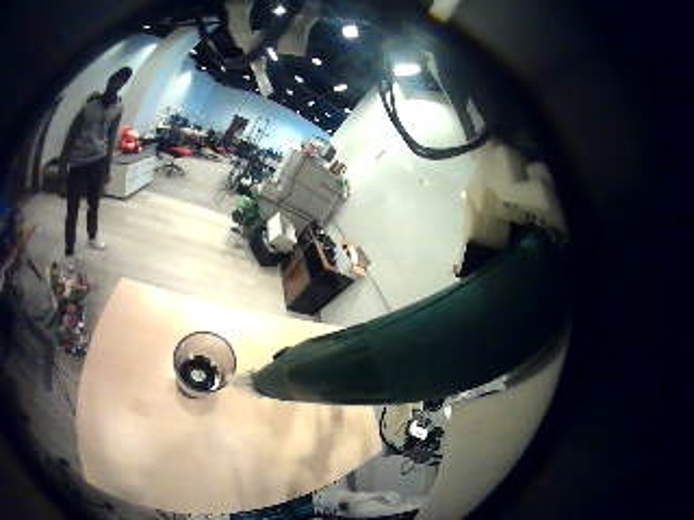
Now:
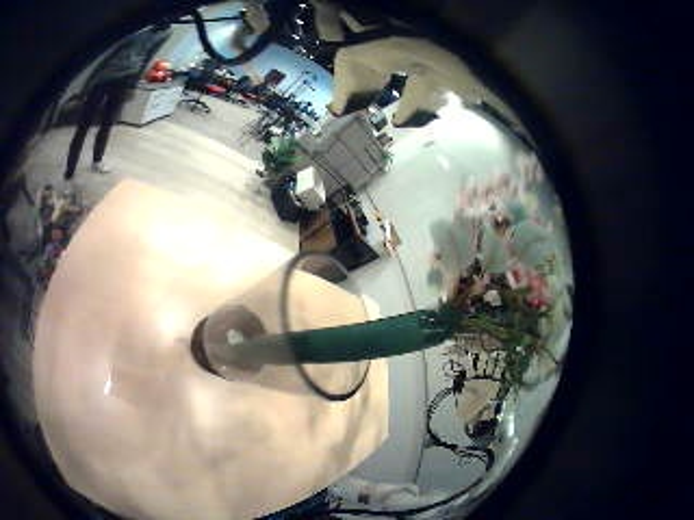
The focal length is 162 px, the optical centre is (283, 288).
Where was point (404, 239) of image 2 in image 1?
[373, 257]
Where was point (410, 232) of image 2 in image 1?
[379, 249]
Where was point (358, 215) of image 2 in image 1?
[326, 248]
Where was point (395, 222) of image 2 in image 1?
[362, 243]
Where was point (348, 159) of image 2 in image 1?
[308, 196]
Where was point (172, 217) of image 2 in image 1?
[157, 305]
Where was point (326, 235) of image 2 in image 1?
[301, 272]
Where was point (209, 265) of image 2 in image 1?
[184, 333]
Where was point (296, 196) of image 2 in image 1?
[269, 243]
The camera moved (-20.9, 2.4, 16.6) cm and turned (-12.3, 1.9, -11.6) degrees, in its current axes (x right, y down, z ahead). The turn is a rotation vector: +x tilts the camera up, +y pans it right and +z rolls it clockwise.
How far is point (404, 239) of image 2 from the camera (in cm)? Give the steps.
Same point in image 1: (373, 257)
Lens distortion: too large to triangulate
Depth ≈ 124.5 cm
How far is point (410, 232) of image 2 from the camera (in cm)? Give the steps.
Same point in image 1: (379, 249)
Lens distortion: too large to triangulate
Depth ≈ 120.1 cm
